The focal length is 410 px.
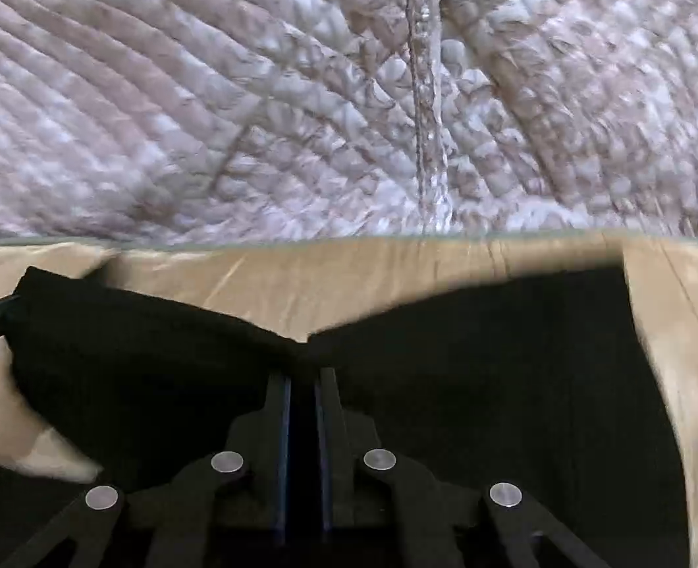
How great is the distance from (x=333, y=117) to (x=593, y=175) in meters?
0.271

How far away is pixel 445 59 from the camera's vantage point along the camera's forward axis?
0.294m

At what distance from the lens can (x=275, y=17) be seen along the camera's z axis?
26.4cm

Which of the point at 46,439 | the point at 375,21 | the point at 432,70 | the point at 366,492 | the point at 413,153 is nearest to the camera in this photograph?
the point at 366,492

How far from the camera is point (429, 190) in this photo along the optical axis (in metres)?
0.396

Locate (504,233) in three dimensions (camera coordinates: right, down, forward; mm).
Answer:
(136, -43, 332)

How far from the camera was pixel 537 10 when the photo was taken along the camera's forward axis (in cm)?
24.6

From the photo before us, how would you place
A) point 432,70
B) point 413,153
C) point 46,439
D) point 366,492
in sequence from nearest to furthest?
point 366,492
point 46,439
point 432,70
point 413,153

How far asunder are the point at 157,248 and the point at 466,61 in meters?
0.347

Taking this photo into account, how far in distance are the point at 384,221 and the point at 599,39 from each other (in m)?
0.285

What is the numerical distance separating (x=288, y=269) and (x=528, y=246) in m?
0.202

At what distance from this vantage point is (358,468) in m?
0.078

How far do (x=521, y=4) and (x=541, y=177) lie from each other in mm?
175

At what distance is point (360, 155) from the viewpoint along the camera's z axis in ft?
1.240

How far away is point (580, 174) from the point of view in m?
0.353

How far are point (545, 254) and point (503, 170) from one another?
11.0cm

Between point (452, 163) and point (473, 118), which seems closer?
point (473, 118)

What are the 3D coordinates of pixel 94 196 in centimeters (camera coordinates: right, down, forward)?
(-29.3, -10.3, 39.6)

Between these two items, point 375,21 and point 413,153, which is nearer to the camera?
point 375,21

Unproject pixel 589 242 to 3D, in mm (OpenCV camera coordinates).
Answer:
(202, -33, 294)

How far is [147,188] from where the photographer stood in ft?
1.247

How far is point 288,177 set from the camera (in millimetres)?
396

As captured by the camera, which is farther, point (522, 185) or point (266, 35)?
point (522, 185)
